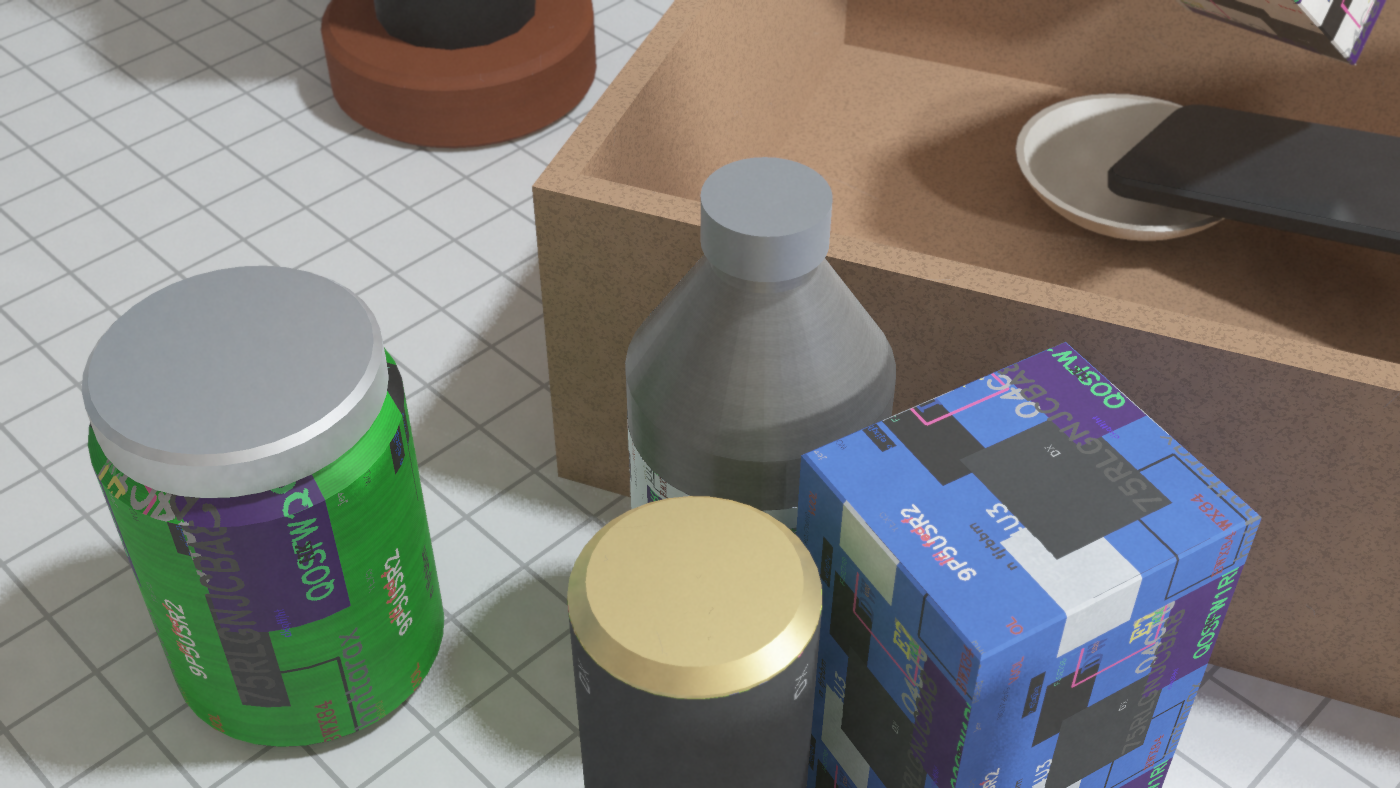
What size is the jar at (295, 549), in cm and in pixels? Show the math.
Actual size ~ 13.5 cm
Endpoints: (191, 277), (364, 727)
Size in the image = sqrt((364 - 191)**2 + (727 - 277)**2) = 482 px
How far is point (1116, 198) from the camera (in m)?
0.63
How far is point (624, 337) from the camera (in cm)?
47.4
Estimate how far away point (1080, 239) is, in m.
0.62
